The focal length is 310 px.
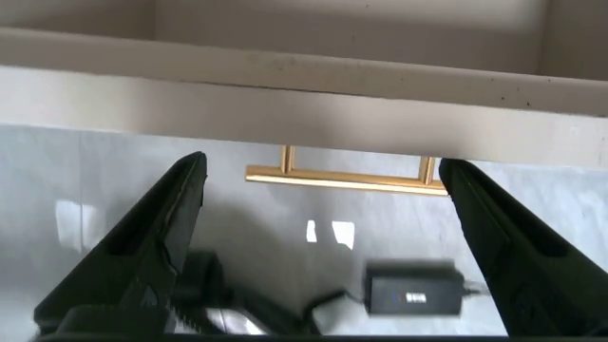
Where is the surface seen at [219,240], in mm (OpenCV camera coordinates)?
(-186, 159, 699)

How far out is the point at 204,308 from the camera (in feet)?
1.445

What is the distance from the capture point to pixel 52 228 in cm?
70.3

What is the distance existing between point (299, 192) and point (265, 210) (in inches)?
3.40

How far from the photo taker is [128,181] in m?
0.692

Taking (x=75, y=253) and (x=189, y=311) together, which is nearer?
(x=189, y=311)

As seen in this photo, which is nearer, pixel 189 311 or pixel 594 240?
pixel 189 311

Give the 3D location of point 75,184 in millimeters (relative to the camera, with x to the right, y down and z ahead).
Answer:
(-510, 32, 694)

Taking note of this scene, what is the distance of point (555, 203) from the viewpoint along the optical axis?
0.671 meters

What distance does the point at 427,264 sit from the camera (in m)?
0.697

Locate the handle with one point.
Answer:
[347, 179]

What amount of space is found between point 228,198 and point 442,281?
19.83 inches

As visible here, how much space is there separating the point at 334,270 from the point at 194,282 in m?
0.318

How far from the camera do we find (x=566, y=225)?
2.233 ft

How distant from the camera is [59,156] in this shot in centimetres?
68.6

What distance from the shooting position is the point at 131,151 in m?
0.682

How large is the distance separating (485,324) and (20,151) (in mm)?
1152
